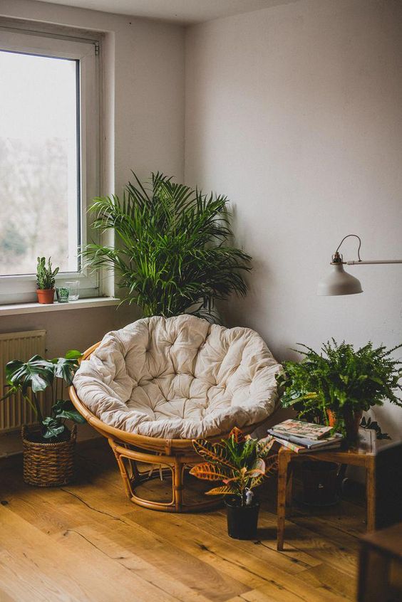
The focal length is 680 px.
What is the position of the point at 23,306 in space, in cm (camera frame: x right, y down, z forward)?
(-102, 3, 389)

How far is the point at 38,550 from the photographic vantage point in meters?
2.90

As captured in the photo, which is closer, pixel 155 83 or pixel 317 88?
pixel 317 88

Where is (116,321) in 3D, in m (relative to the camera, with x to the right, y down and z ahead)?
(-0.55, 0.13, 4.37)

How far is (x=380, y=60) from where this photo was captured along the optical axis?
3.25 m

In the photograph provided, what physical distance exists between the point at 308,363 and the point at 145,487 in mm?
1151

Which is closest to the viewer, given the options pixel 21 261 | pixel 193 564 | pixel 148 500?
pixel 193 564

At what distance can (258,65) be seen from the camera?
12.9 ft

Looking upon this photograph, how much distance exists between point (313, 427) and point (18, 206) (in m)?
2.17

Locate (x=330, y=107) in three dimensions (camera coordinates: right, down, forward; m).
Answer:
(0.68, -1.01, 3.53)

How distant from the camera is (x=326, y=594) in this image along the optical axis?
257cm

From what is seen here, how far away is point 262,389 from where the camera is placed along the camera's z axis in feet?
11.2

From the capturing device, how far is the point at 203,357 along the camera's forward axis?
385 centimetres

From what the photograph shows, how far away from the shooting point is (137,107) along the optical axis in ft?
14.1

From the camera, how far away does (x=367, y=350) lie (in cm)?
309

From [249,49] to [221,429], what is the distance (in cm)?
227

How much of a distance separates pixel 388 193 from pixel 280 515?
1.60 meters

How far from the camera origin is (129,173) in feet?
14.1

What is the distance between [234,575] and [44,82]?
2955mm

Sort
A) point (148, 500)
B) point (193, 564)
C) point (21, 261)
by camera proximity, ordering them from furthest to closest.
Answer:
point (21, 261), point (148, 500), point (193, 564)

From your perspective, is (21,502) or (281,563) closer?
(281,563)

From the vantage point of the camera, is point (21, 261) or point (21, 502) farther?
point (21, 261)

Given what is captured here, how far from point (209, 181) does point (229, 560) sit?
2407mm
